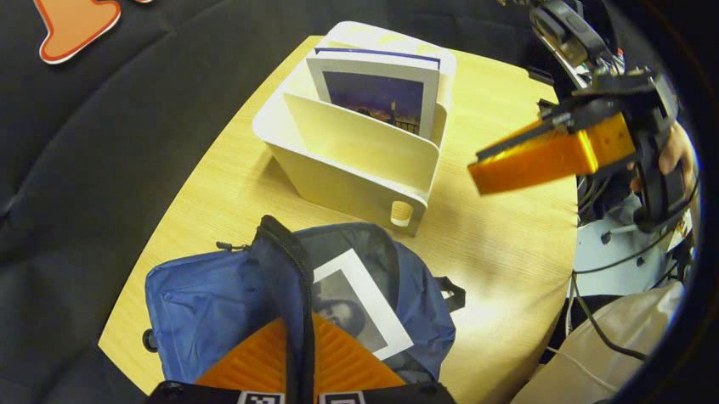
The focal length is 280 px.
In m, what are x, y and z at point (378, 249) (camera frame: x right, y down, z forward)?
(0.028, 0.073, 0.373)

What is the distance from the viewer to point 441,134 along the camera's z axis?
434 millimetres

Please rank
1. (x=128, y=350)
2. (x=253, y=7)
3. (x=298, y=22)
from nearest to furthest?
(x=128, y=350) → (x=253, y=7) → (x=298, y=22)

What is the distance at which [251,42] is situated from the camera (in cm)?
50.0

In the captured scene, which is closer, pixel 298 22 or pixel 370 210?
pixel 370 210

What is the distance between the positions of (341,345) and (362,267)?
25.1 cm

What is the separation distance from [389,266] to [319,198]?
0.17 meters

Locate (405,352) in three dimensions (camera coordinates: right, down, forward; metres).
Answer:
(0.071, 0.211, 0.294)

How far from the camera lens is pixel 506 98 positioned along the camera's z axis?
56.2cm

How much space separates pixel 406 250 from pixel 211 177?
1.385ft

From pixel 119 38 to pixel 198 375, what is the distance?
55.5cm

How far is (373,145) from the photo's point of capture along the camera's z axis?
0.40 meters

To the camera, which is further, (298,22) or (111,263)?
(298,22)

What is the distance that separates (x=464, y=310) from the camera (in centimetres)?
37.8

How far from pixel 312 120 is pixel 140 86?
0.938 ft

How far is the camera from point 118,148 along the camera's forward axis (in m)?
0.29

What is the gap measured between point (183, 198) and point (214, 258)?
25.9cm

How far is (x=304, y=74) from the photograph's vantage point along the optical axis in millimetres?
390

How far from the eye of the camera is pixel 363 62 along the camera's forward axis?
0.29 m

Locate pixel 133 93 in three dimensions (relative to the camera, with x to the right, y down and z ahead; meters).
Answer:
(-0.328, -0.199, 0.277)

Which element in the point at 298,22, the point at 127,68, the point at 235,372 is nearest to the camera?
the point at 235,372

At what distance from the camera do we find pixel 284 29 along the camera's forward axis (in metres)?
0.60
